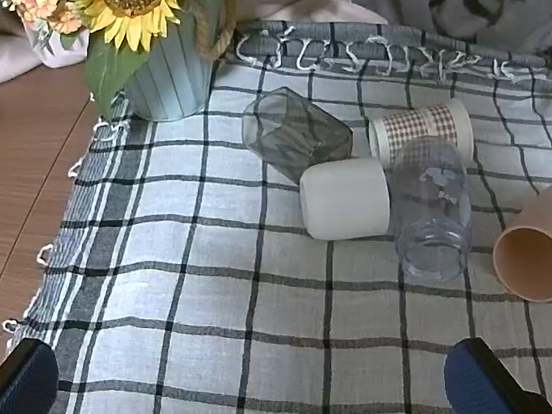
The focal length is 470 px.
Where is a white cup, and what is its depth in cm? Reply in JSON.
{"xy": [343, 197], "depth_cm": 36.9}
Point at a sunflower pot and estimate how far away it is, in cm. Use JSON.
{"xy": [168, 89], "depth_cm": 48.8}
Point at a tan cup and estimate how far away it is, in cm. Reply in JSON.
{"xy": [536, 253], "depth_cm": 36.9}
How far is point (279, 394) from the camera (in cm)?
31.6
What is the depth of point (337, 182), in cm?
37.2
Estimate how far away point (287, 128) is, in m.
0.496
